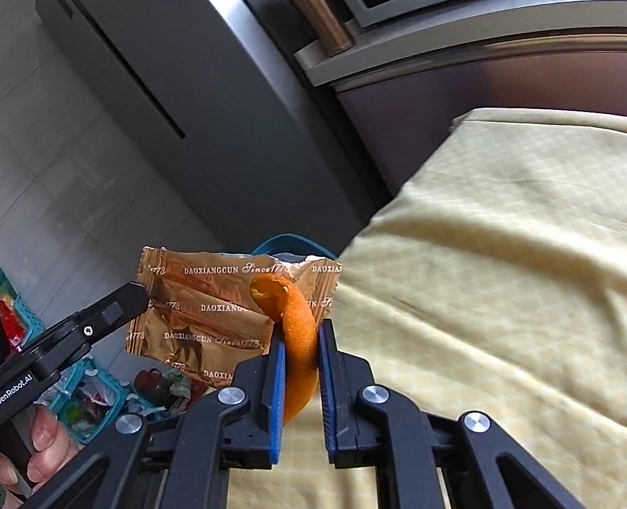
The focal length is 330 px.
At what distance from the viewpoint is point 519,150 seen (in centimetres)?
23.8

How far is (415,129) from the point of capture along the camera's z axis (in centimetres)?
58.8

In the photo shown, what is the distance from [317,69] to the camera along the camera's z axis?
591 millimetres

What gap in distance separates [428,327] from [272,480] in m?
0.132

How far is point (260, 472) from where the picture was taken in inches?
6.70

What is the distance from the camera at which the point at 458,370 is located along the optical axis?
0.513 feet

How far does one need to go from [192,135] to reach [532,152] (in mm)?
909

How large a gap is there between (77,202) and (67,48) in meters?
0.665

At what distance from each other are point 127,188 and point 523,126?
4.628ft

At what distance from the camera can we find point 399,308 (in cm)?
20.8

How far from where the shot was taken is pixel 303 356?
0.106m

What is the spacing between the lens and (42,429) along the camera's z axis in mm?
131

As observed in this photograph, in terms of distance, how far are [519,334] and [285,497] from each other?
0.519ft

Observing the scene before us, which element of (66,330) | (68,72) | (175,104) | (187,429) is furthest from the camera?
(68,72)

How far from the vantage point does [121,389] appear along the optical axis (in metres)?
1.116

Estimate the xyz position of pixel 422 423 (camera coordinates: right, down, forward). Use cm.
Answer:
(2.6, 3.9, 6.7)

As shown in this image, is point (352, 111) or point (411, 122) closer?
point (411, 122)

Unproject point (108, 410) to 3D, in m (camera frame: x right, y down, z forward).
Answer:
(-0.783, 0.605, 0.992)

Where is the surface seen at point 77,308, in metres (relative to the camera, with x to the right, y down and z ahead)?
(-1.006, 0.234, 1.141)

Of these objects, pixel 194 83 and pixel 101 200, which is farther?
pixel 101 200

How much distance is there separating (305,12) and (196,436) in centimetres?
69.8

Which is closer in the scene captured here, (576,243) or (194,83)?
(576,243)

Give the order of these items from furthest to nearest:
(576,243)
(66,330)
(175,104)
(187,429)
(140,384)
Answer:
(140,384)
(175,104)
(576,243)
(66,330)
(187,429)
